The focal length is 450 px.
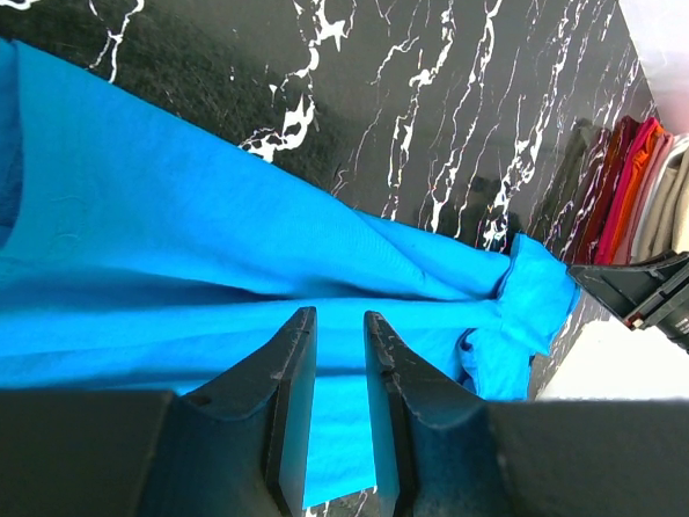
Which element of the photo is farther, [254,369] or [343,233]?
[343,233]

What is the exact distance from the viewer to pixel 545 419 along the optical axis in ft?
0.111

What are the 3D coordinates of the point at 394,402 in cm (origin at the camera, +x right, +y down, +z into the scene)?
(0.8, 2.5, 7.7)

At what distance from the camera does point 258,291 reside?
0.728 feet

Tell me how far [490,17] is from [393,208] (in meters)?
0.155

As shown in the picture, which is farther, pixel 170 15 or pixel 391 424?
pixel 170 15

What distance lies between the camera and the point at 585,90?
473mm

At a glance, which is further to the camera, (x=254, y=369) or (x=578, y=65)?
(x=578, y=65)

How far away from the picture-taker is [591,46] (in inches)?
17.73

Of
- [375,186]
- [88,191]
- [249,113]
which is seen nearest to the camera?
[88,191]

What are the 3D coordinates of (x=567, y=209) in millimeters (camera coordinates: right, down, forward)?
(267, -59, 536)

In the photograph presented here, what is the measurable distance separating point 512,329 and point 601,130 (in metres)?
0.278

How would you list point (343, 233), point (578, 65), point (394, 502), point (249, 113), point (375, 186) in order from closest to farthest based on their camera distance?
point (394, 502) → point (249, 113) → point (343, 233) → point (375, 186) → point (578, 65)

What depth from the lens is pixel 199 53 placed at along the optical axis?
185mm

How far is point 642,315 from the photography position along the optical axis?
49.0cm

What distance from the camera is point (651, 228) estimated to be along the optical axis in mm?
610

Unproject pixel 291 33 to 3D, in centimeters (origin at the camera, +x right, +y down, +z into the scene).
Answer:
(-2.5, -10.6, 21.2)

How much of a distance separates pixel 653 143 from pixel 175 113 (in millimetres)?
674

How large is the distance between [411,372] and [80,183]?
0.117m

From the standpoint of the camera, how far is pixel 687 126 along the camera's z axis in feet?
2.301

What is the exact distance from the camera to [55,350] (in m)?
0.168

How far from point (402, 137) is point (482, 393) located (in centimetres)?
30.8
